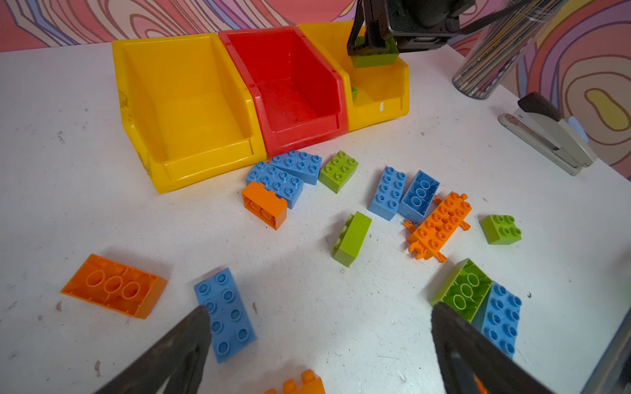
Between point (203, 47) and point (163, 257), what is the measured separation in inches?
10.32

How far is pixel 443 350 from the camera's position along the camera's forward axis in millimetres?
83

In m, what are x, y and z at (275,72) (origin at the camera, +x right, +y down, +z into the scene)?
(-0.071, -0.196, 0.381)

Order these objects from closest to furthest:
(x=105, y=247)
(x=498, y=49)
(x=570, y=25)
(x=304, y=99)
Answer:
1. (x=105, y=247)
2. (x=304, y=99)
3. (x=498, y=49)
4. (x=570, y=25)

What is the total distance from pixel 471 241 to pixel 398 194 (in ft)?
0.37

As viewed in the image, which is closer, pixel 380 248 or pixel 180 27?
pixel 380 248

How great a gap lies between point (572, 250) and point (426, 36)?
1.100 ft

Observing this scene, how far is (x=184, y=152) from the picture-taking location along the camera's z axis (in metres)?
0.29

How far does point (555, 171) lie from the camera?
38.2 cm

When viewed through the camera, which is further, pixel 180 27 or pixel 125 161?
pixel 180 27

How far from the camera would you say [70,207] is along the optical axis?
0.23 meters

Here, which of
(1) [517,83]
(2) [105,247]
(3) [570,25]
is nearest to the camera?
(2) [105,247]

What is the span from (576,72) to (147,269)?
0.80m

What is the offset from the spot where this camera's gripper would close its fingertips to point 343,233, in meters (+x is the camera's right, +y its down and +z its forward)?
(0.029, -0.010, 0.144)

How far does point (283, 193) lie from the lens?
259 millimetres

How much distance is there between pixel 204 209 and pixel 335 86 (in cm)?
22.1

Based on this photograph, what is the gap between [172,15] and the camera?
1.415ft

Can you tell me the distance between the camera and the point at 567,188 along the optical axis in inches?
14.36

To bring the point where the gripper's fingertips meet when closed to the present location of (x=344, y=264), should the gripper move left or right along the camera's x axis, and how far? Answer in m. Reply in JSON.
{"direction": "right", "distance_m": 0.030}

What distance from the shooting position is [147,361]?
0.07 m

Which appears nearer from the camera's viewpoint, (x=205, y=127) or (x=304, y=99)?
(x=205, y=127)

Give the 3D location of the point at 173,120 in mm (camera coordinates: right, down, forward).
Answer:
(-202, -96, 312)

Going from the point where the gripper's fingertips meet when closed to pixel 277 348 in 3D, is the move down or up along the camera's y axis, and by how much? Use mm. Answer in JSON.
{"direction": "down", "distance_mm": 80}

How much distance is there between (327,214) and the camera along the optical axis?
0.904 ft

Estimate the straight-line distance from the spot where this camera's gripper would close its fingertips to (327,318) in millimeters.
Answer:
138

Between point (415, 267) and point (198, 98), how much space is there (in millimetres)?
378

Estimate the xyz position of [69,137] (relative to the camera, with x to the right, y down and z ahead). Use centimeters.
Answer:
(-31.0, -6.5, 27.6)
